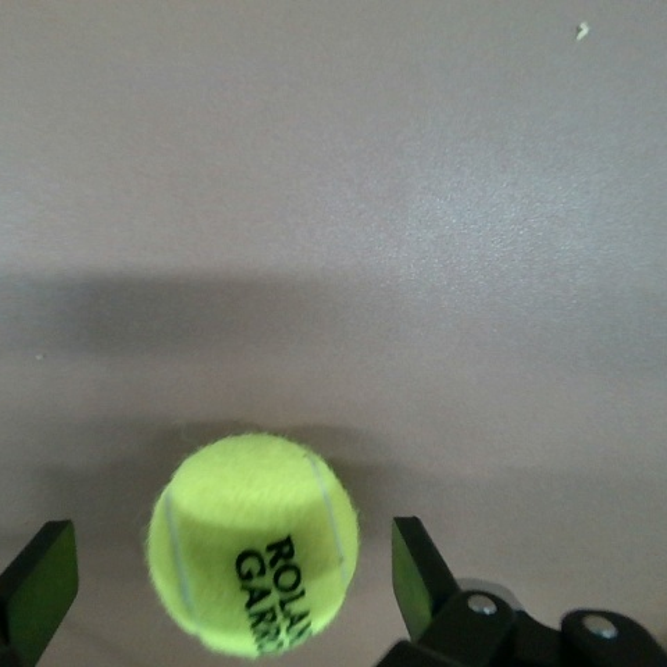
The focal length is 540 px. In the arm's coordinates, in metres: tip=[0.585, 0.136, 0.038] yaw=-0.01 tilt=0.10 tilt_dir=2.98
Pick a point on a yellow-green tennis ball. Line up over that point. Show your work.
Yellow-green tennis ball: at (253, 542)
Spot straight below the gripper: (234, 531)
Gap right in the picture: about 0.008 m
Gap up in the picture: about 0.006 m, ignoring height (the point only appears below the landing spot because of the viewpoint)
Picture right, in the arm's axes = (cos(yaw), sin(yaw)) = (cos(-0.01), sin(-0.01)) = (1.000, -0.010)
Picture up, in the arm's axes = (-sin(yaw), cos(yaw)) = (0.010, 1.000)
Move = gap right * picture right + gap up * picture up = 0.008 * (1.000, -0.010) + 0.006 * (0.010, 1.000) = (0.008, 0.006) m
Goal = tip + move = (0.585, 0.136) + (0.008, 0.006) = (0.593, 0.142) m
Distance to move = sqrt(0.008^2 + 0.006^2) = 0.010 m
Lined up to begin with (within 0.02 m)? 0.010 < 0.02, so yes
